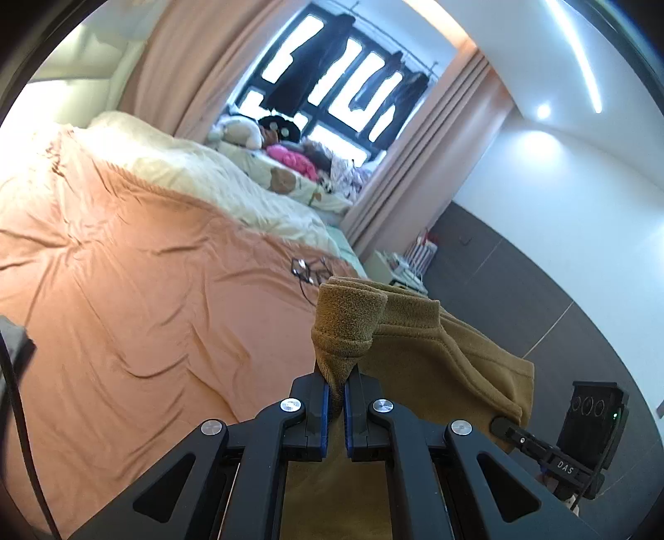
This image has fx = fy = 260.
Let me check the distance from the cream duvet @ column 199, row 174 to the olive-brown fleece garment @ column 436, row 353. Use centimeters.
Answer:
109.0 centimeters
Estimate how far from the lens the orange bedspread @ column 145, row 290 is. Use centimeters.
Answer:
49.4 centimeters
Where along the depth axis is the olive-brown fleece garment @ column 436, row 353, counting from the camera? Use centimeters.
Answer:
11.7 centimeters
I want to know how far the cream duvet @ column 199, row 174 is from the camera. Use centimeters.
Answer:
87.6 centimeters
